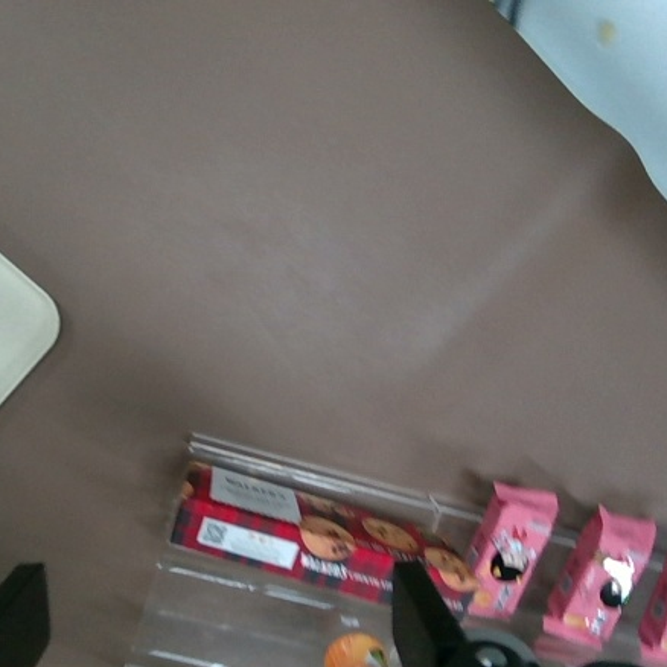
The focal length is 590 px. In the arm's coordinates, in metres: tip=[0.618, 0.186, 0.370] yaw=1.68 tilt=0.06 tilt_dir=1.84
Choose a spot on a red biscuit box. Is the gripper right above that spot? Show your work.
Red biscuit box: pixel (317, 533)
Where the gripper would land: (230, 376)
Gap right in the image ≈ 0.062 m
Gap up in the image ≈ -0.105 m
Image right, in the arm's axes = (cos(yaw), sin(yaw)) = (cos(1.68), sin(1.68)) = (-0.109, 0.994)
Image up, in the arm's axes = (-sin(yaw), cos(yaw)) = (-0.994, -0.109)
Move = gap right × image right + gap up × image up = 0.062 × (-0.109, 0.994) + (-0.105) × (-0.994, -0.109) = (0.098, 0.073) m
Target = tip + move = (0.618, 0.186) + (0.098, 0.073) = (0.716, 0.259) m
Distance to move = √(0.098² + 0.073²) = 0.122 m
Lined up (within 0.02 m)? 0.122 ≥ 0.02, so no
